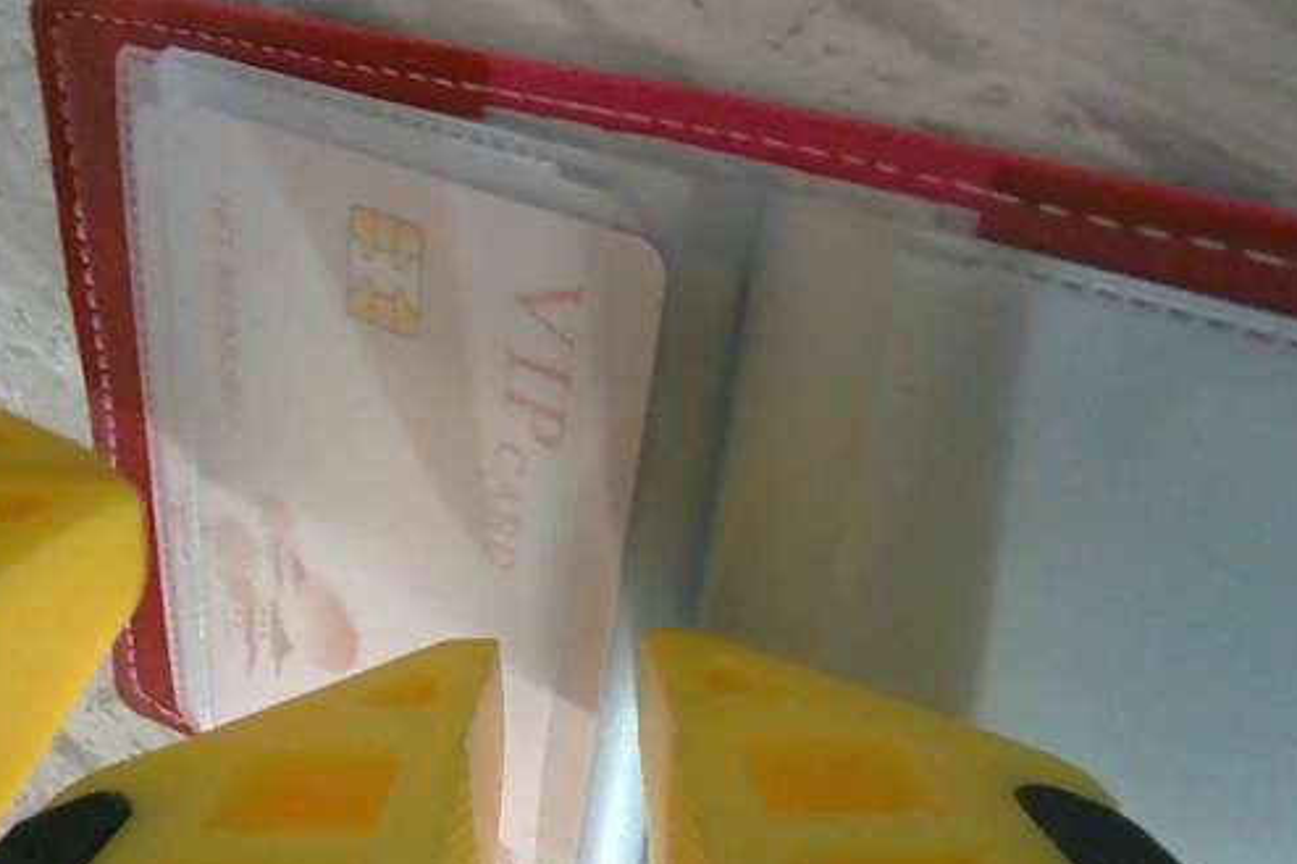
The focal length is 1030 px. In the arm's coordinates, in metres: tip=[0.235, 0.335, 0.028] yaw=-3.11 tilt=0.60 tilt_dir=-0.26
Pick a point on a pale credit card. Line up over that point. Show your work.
Pale credit card: at (403, 395)
Where the gripper would land: (596, 656)
Gap right in the image ≈ -0.022 m
Gap up in the image ≈ 0.023 m
Image right, in the arm's axes = (cos(yaw), sin(yaw)) = (cos(-3.11), sin(-3.11)) = (-1.000, -0.032)
Image up, in the arm's axes = (-sin(yaw), cos(yaw)) = (0.032, -1.000)
Move = gap right · image right + gap up · image up = -0.022 · (-1.000, -0.032) + 0.023 · (0.032, -1.000) = (0.023, -0.022) m
Goal = tip + move = (0.235, 0.335) + (0.023, -0.022) = (0.258, 0.313) m
Length of the move = √(0.023² + (-0.022)²) = 0.032 m
Already lined up (within 0.02 m)? 0.032 ≥ 0.02, so no
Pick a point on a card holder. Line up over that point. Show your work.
Card holder: at (1004, 455)
Where the gripper would land: (596, 656)
Gap right in the image ≈ 0.033 m
Gap up in the image ≈ 0.027 m
Image right, in the arm's axes = (cos(yaw), sin(yaw)) = (cos(-3.11), sin(-3.11)) = (-1.000, -0.032)
Image up, in the arm's axes = (-sin(yaw), cos(yaw)) = (0.032, -1.000)
Move = gap right · image right + gap up · image up = 0.033 · (-1.000, -0.032) + 0.027 · (0.032, -1.000) = (-0.032, -0.028) m
Goal = tip + move = (0.235, 0.335) + (-0.032, -0.028) = (0.203, 0.307) m
Length of the move = √((-0.032)² + (-0.028)²) = 0.043 m
Already lined up (within 0.02 m)? 0.043 ≥ 0.02, so no
